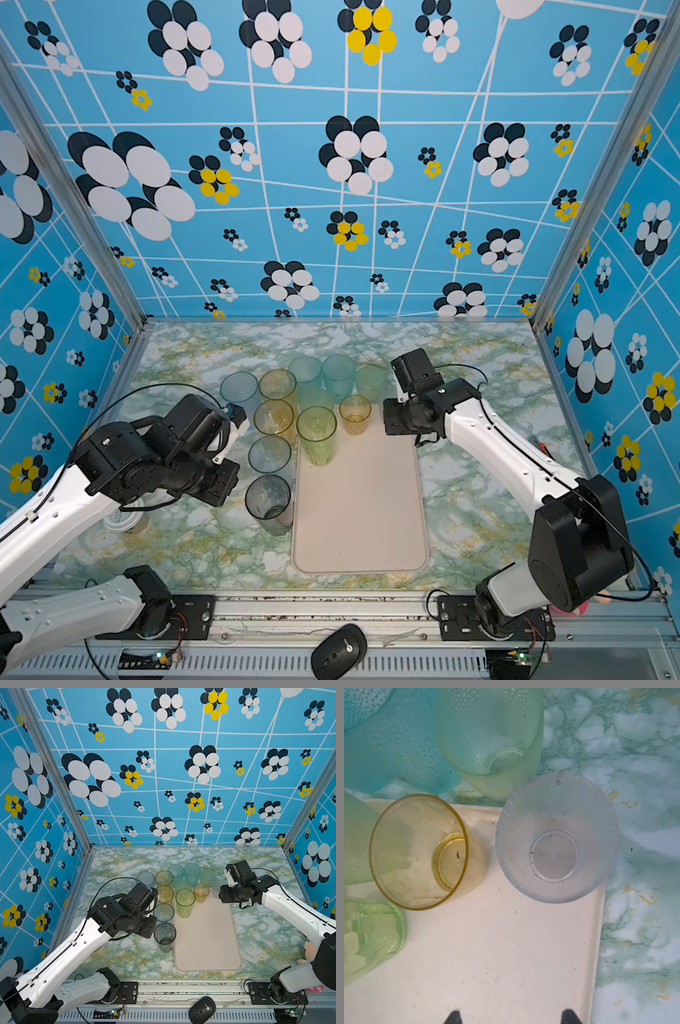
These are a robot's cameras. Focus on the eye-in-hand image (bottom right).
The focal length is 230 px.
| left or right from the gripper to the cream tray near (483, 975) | left |
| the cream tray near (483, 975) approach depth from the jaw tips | 10.8 cm |
